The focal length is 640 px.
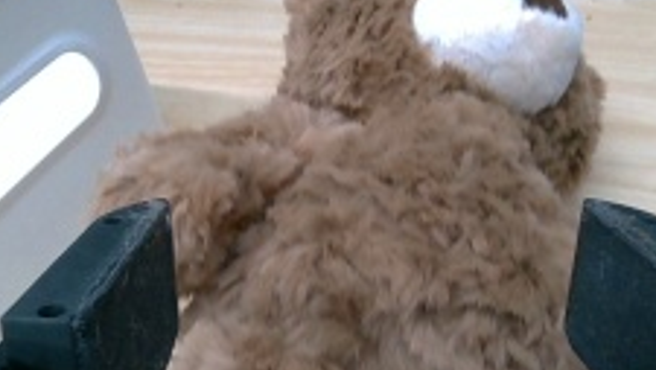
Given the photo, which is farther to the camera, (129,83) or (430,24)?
(129,83)

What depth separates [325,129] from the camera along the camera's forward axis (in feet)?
0.670

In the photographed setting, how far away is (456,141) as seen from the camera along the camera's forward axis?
17.2 centimetres

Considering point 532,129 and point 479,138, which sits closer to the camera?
point 479,138

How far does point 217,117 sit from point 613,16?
0.836ft

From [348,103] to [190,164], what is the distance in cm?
8.1

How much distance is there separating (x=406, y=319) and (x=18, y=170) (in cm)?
16.6

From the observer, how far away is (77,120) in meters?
0.251

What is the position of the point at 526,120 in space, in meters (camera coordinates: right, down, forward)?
(0.067, -0.022, 0.217)

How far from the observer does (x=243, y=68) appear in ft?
1.407

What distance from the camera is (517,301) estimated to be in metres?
0.136

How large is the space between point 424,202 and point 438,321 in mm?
30

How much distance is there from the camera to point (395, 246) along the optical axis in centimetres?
14.3

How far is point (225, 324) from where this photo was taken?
0.143 metres

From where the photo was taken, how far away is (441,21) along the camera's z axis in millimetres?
217

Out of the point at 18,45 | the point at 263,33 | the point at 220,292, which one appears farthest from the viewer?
the point at 263,33

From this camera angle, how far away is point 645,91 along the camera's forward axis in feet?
1.125

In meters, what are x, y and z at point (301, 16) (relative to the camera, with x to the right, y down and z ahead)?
(-0.010, -0.066, 0.252)

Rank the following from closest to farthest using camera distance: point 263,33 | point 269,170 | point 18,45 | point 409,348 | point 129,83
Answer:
point 409,348
point 269,170
point 18,45
point 129,83
point 263,33

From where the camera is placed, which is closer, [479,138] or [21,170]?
[479,138]

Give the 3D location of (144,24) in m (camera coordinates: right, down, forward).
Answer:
(-0.144, -0.125, 0.503)

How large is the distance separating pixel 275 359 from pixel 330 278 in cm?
2.1
